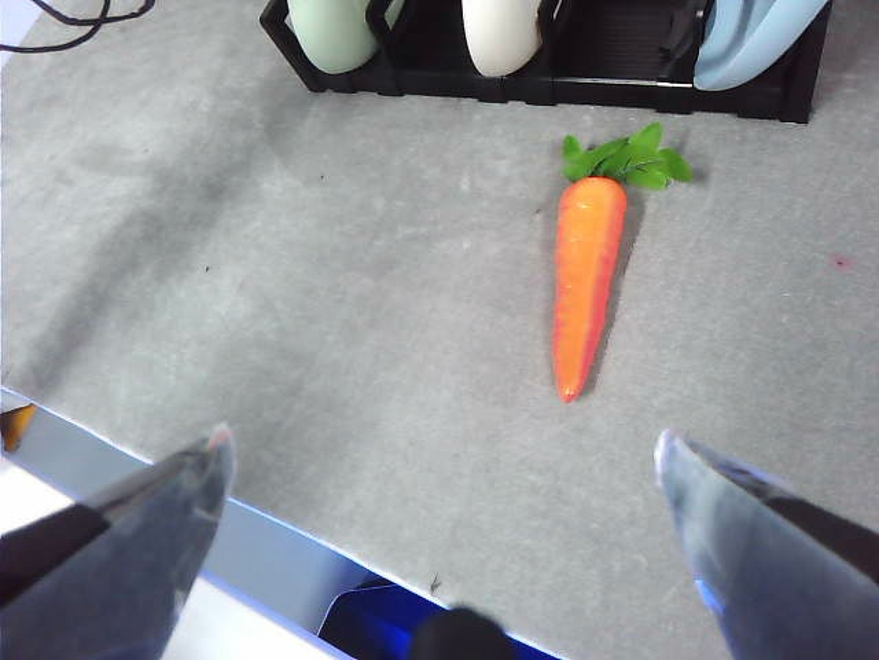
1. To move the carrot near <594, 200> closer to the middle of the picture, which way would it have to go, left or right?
left
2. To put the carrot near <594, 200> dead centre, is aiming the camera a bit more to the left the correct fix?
no
